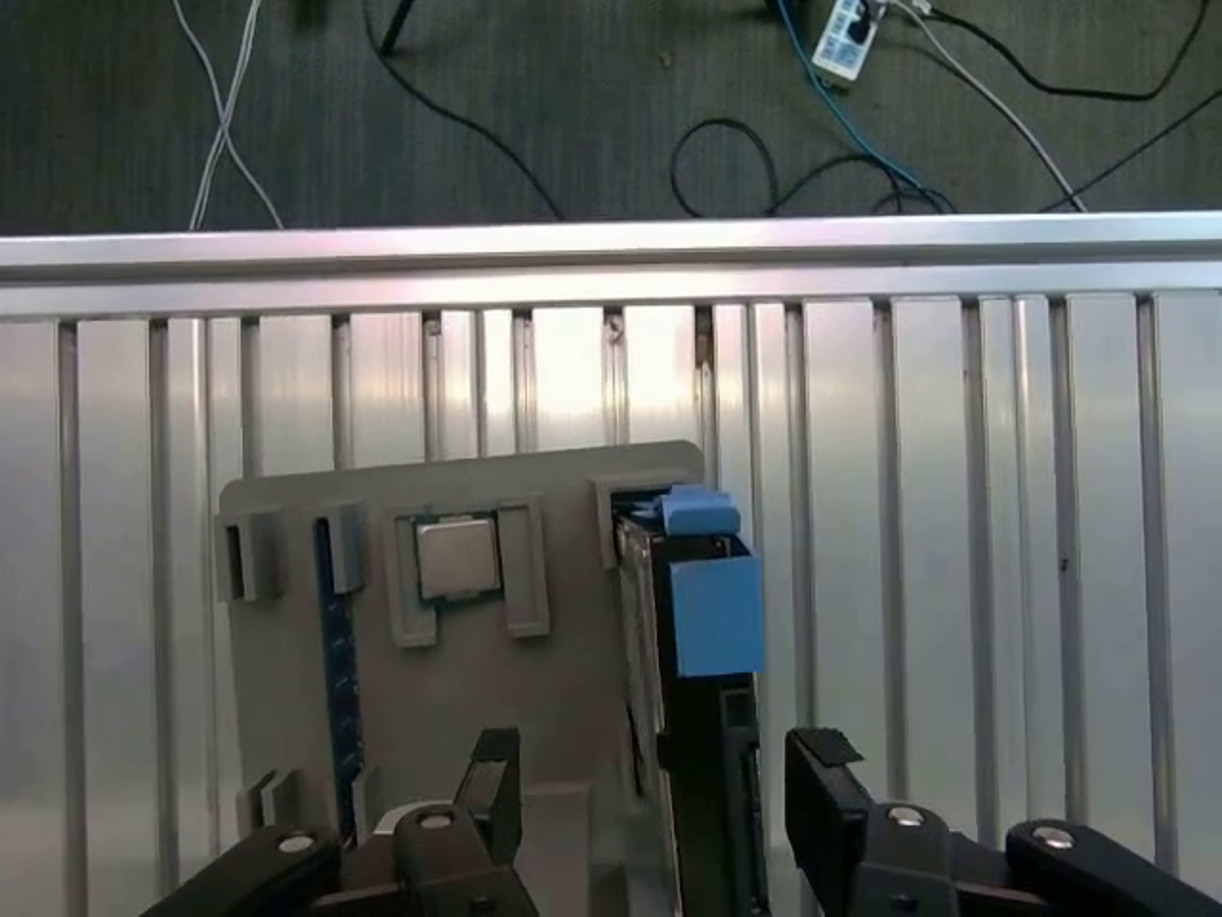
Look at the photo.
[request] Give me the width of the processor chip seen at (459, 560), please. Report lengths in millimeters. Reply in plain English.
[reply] The processor chip seen at (459, 560) has a width of 31 millimeters.
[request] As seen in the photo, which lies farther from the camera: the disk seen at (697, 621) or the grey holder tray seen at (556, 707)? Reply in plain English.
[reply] Of the pair the disk seen at (697, 621) and the grey holder tray seen at (556, 707), the one farther out is the grey holder tray.
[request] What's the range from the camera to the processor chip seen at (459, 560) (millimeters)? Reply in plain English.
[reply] The processor chip seen at (459, 560) appears at a camera distance of 313 millimeters.
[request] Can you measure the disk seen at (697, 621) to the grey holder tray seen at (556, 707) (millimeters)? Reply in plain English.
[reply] As the crow flies, the disk seen at (697, 621) to the grey holder tray seen at (556, 707) is 168 millimeters.
